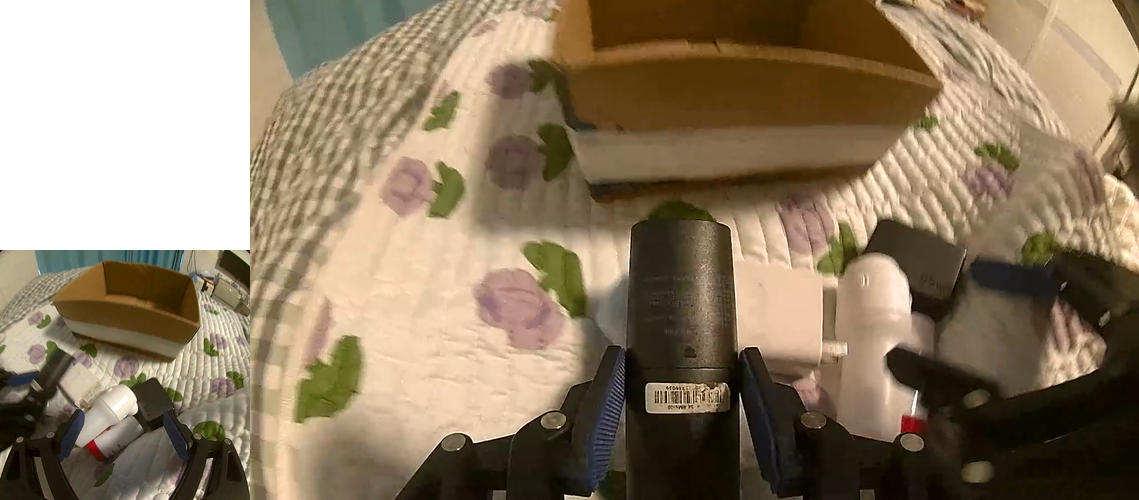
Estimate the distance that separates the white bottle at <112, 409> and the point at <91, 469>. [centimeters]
9.6 centimetres.
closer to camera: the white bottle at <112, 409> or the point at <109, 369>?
The white bottle at <112, 409>.
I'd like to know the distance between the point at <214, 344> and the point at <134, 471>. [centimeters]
25.8 centimetres.
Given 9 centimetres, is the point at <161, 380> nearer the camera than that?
No.
